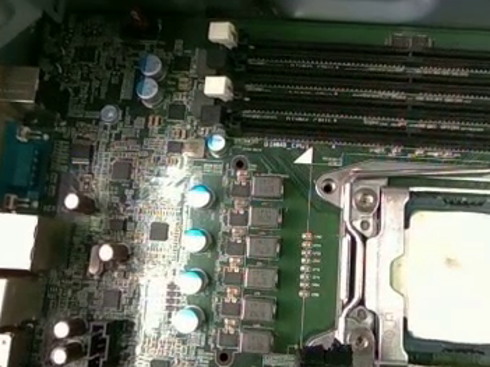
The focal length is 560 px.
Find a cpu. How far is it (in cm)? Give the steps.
Location: (468, 274)
Edge pixels: (458, 211), (458, 343)
Size in pixels = 343 - 211 = 132 px
Physical size ≈ 4.3 cm
Depth = focal length * physical size / size in pixels = 560 * 4.3 / 132 = 18.2 cm
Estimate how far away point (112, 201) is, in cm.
19.9
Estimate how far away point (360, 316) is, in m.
0.18
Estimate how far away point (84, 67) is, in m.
0.21
